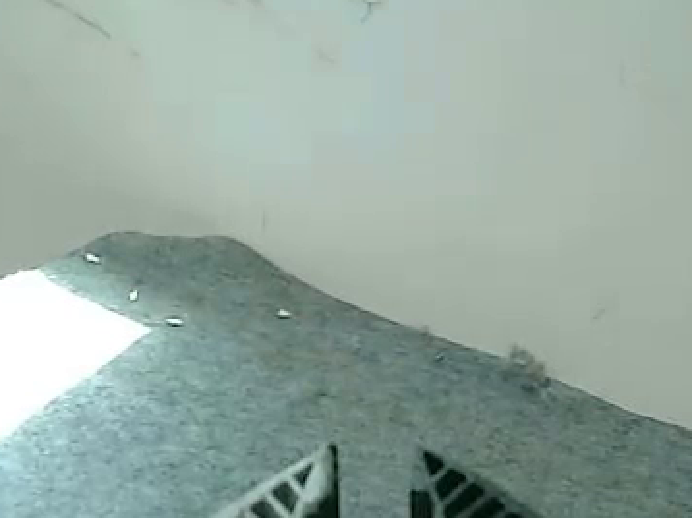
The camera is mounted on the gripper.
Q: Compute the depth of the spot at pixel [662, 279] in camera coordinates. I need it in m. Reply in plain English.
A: Close to 0.457 m.
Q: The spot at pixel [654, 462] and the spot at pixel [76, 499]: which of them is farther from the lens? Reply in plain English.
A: The spot at pixel [654, 462] is deeper.
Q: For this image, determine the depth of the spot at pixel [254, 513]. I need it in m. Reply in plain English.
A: The depth is 0.109 m.
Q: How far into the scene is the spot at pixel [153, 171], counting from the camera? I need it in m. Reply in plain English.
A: Maybe 0.644 m.
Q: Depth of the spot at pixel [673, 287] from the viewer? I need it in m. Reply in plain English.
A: Approximately 0.454 m.
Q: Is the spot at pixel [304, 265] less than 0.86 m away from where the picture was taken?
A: Yep
